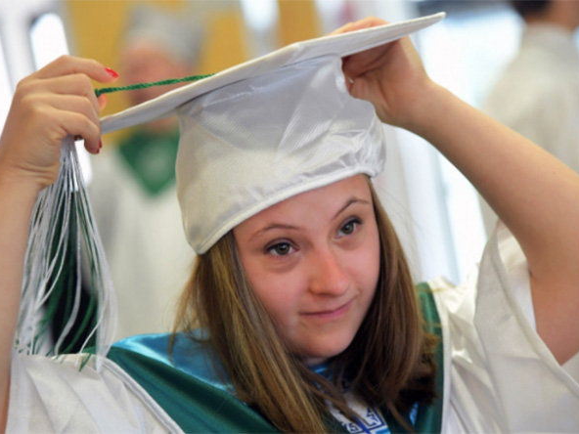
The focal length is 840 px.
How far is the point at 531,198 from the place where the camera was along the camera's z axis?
1.37 m

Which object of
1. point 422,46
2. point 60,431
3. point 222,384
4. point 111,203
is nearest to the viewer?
point 60,431

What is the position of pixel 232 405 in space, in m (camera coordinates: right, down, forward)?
(-0.09, 0.29, 1.29)

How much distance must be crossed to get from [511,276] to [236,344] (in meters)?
0.49

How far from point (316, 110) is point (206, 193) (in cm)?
20

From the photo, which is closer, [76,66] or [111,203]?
[76,66]

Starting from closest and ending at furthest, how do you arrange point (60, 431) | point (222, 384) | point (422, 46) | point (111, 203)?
1. point (60, 431)
2. point (222, 384)
3. point (111, 203)
4. point (422, 46)

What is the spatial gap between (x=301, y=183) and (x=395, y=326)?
34 cm

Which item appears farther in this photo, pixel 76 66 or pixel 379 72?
pixel 379 72

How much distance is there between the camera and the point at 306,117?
1253 mm

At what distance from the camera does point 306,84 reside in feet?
4.16

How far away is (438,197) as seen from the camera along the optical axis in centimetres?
411

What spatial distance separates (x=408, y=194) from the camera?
3998mm

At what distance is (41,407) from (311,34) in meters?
3.09

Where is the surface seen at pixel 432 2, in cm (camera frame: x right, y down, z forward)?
(71, -107, 418)

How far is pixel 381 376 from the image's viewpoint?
1.40 metres

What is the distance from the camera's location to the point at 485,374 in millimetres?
1408

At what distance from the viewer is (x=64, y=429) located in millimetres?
1119

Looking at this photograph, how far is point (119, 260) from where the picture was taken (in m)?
3.30

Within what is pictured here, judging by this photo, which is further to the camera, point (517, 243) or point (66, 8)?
point (66, 8)

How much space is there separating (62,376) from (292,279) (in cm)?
36

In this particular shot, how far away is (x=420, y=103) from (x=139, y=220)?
6.71 ft

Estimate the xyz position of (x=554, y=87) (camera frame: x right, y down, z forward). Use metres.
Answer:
(0.82, -0.40, 2.60)
